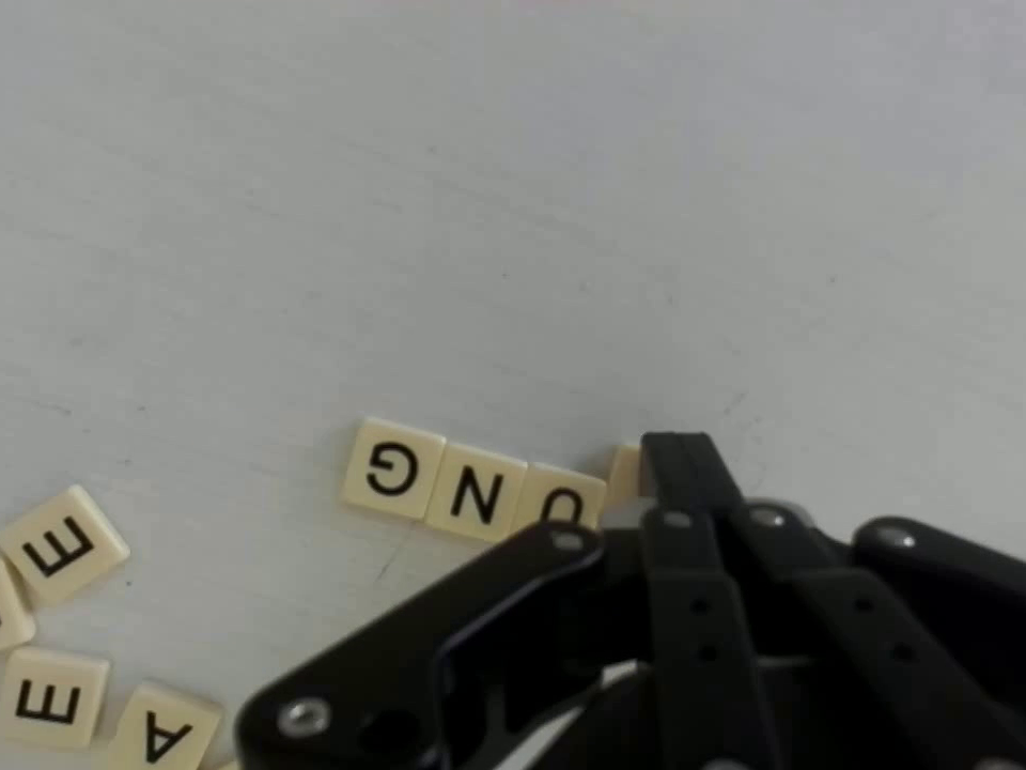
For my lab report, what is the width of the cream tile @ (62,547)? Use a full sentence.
The true width of the cream tile @ (62,547) is 2.0 centimeters.
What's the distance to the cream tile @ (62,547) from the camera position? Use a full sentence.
In this image, the depth of the cream tile @ (62,547) is roughly 16.0 centimeters.
